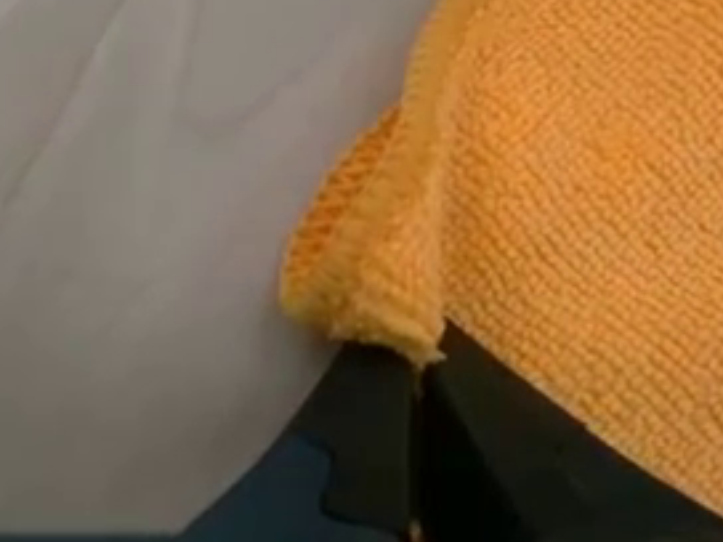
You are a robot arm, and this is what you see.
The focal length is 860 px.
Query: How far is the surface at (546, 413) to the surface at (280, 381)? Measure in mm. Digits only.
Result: 32
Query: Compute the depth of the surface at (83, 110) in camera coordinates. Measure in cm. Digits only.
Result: 9.9
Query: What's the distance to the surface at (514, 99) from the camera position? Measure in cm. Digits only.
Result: 11.5
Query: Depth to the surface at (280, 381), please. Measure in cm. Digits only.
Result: 10.1
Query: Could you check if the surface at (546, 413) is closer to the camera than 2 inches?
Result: no
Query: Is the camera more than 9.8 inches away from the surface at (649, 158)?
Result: no
